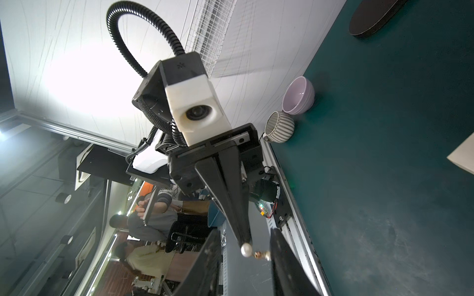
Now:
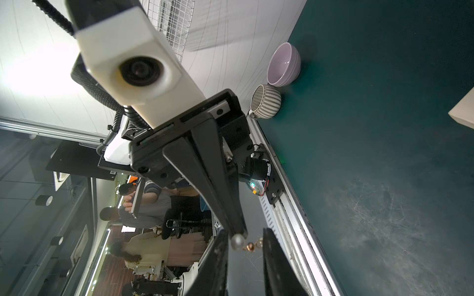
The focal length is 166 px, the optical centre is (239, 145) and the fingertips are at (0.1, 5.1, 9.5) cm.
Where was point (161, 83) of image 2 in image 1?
[207, 120]
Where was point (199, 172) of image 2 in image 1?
[221, 186]
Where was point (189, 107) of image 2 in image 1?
[218, 134]
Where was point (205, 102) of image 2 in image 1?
[231, 131]
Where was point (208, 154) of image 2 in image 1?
[229, 173]
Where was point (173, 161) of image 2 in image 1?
[202, 174]
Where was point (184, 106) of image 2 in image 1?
[216, 133]
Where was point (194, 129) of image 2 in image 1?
[221, 152]
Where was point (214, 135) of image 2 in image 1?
[236, 159]
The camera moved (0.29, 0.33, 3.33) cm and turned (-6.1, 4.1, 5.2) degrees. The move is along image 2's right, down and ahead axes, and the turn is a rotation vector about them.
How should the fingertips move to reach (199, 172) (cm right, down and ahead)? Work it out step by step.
Match in image 1: (221, 186)
Lens distortion: small
Corrected for the turn = (221, 186) rotated by (6.1, -4.1, -5.2) degrees = (212, 170)
Parallax in x = 212 - 199 = 13 px
Pixels from centre = 212 - 239 = -27 px
Depth = (focal length * move right - pixels from centre * move ahead) / parallax = (166 * 0.29 - (-27) * 3.33) / 13 = (48.14 - (-89.91)) / 13 = 138.05 / 13 = 10.6 cm
Right of the camera = (x - centre x) * depth / focal length = (199 - 239) * 10.6 / 166 = -2.6 cm
Down from the camera = (y - centre y) * depth / focal length = (172 - 145) * 10.6 / 166 = 1.7 cm
Offset = (right, down, depth) - fingertips = (-2.6, 1.7, 10.6) - (0.1, 5.1, 9.5) = (-2.7, -3.4, 1.1) cm
Would the fingertips close on that exact spot? no
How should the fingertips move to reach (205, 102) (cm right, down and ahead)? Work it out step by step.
Match in image 1: (231, 131)
Lens distortion: small, but non-square pixels can throw off triangulation
Estimated depth: about 13.1 cm
Right of the camera: about -2.6 cm
Down from the camera: about -3.1 cm
Offset = (right, down, depth) - fingertips = (-2.6, -3.1, 13.1) - (0.1, 5.1, 9.5) = (-2.7, -8.2, 3.6) cm
Would the fingertips close on that exact spot? no
